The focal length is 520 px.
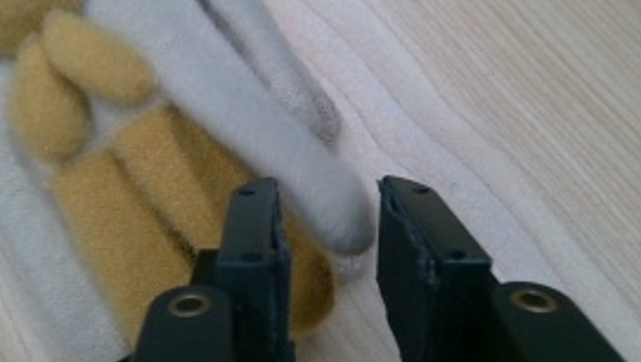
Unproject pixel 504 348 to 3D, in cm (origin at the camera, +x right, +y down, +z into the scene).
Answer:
(2.3, 2.1, 6.5)

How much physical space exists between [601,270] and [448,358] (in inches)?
4.13

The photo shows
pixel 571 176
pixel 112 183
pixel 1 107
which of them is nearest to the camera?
pixel 112 183

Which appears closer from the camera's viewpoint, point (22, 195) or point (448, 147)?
point (22, 195)

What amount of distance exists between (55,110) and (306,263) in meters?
0.07

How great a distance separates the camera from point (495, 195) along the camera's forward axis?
0.524 ft

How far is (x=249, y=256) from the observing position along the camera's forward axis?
72 mm

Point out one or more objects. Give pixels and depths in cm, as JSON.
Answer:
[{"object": "sock", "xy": [128, 79], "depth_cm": 12.3}]

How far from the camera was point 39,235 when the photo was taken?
13.0 centimetres

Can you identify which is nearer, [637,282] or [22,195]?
[22,195]

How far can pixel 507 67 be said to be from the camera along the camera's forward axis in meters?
0.18

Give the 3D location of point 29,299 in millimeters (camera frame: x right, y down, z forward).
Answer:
(-76, 31, 129)

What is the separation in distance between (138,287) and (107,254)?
0.039 feet

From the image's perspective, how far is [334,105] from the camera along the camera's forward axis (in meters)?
0.17

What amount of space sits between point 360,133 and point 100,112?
0.08m

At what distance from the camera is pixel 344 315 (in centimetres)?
14.3

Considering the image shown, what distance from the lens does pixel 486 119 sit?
168mm

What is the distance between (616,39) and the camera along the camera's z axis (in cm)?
18.4
